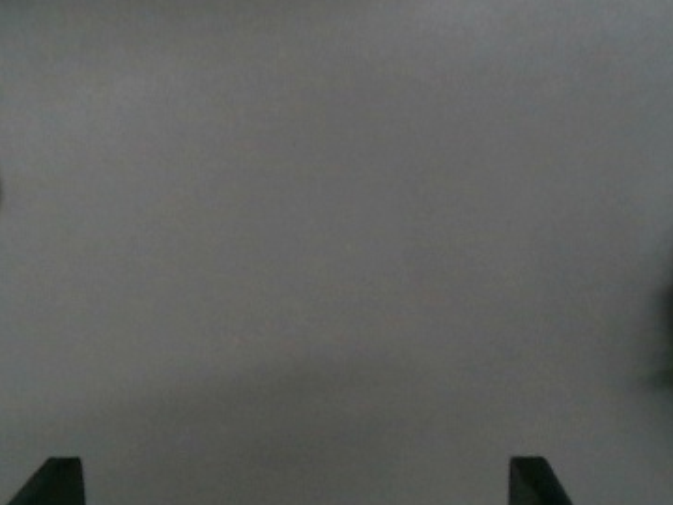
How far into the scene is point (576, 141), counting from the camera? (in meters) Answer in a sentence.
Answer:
The camera sees point (576, 141) at a depth of 0.559 meters.
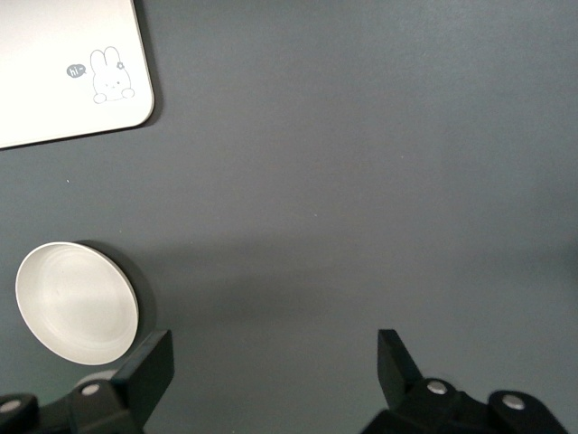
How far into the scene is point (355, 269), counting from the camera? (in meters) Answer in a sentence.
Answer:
The camera sees point (355, 269) at a depth of 0.455 meters.
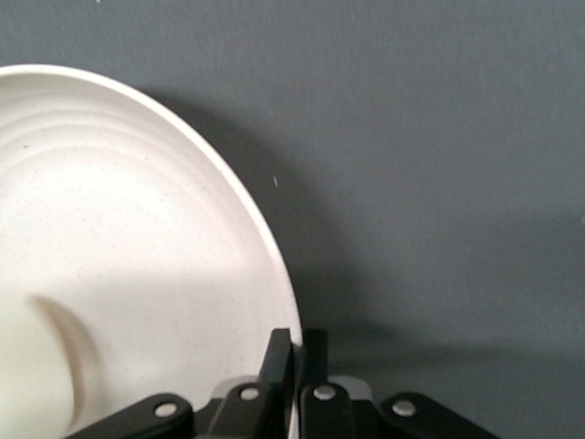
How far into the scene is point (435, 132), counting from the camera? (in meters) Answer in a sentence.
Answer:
The camera sees point (435, 132) at a depth of 0.167 meters.
